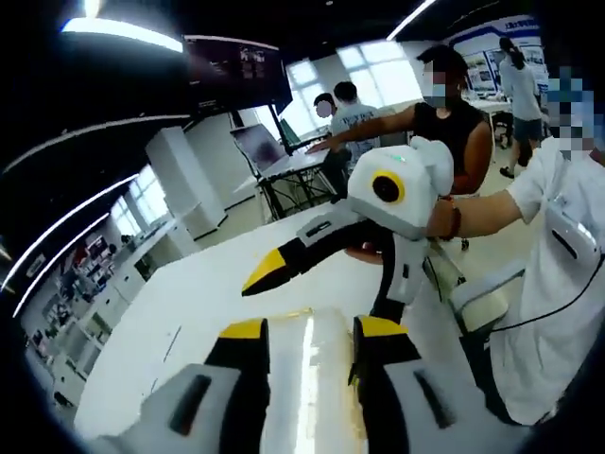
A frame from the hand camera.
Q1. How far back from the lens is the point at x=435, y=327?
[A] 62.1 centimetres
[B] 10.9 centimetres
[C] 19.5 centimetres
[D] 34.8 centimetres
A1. [C]

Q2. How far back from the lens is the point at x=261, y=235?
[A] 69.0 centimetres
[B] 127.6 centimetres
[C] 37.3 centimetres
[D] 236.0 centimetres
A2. [A]

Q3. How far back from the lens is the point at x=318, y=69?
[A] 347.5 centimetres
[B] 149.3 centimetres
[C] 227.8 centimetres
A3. [A]

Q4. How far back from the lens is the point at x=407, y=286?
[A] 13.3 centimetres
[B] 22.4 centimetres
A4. [A]

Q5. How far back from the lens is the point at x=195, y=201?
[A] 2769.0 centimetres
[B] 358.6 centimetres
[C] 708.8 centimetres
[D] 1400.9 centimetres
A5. [B]

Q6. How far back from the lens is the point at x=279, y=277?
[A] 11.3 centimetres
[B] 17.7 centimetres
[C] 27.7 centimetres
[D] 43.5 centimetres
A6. [B]

